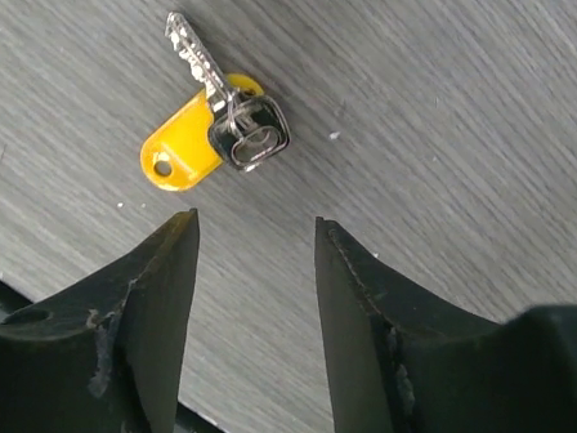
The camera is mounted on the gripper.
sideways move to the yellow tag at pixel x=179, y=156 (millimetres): 24 left
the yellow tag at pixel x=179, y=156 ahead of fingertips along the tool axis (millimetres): 26
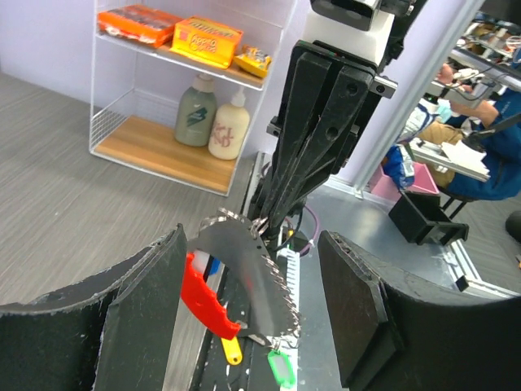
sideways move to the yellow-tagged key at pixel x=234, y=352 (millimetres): 34 left
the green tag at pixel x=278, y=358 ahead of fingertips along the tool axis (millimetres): 29
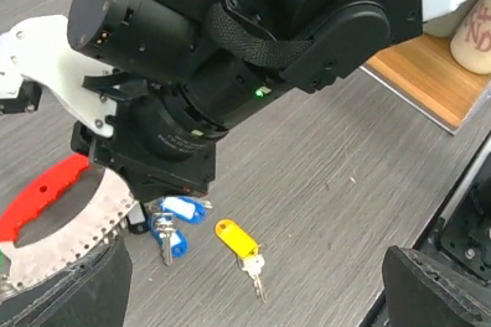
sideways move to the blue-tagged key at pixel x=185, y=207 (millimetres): 73 left
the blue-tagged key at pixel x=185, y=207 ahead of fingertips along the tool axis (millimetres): 198
